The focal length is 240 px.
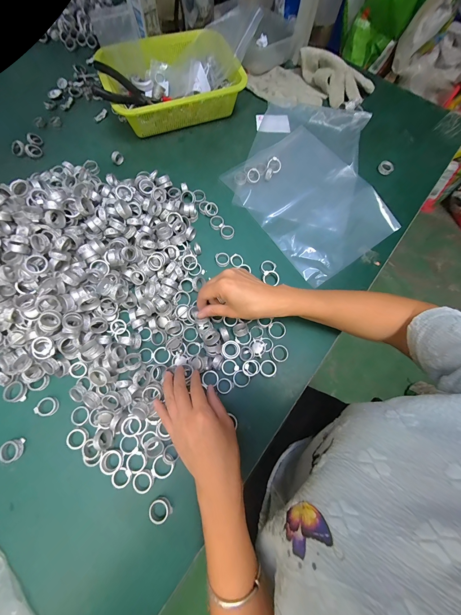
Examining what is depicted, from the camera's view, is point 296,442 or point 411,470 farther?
point 296,442

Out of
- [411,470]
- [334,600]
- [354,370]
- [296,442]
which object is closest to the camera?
[334,600]

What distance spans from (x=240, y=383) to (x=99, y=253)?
11.39 inches

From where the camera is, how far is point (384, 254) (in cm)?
45.1

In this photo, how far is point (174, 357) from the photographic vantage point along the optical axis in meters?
0.370

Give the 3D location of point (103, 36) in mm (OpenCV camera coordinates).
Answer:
(-311, -664, 601)

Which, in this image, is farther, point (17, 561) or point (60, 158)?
point (60, 158)

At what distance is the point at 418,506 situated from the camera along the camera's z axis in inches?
6.90

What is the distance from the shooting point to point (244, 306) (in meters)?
0.315

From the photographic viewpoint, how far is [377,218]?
0.454 metres

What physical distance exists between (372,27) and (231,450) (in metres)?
1.929

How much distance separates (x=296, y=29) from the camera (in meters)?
0.582

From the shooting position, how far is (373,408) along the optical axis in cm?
24.1

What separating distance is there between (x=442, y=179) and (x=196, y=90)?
1.442 m

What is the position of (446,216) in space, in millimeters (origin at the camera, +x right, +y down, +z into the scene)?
(1225, -516, 1384)

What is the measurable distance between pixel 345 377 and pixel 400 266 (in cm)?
64.2

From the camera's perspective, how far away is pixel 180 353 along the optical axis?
0.372 metres

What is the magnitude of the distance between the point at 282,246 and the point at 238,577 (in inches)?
17.38

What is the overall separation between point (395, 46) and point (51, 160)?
1609 mm

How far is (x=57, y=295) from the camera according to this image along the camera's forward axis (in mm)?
332

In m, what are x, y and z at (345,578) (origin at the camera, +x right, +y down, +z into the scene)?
(0.077, 0.180, 0.163)

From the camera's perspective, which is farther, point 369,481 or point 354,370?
point 354,370

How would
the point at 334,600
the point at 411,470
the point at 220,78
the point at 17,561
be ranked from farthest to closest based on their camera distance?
the point at 220,78, the point at 17,561, the point at 411,470, the point at 334,600
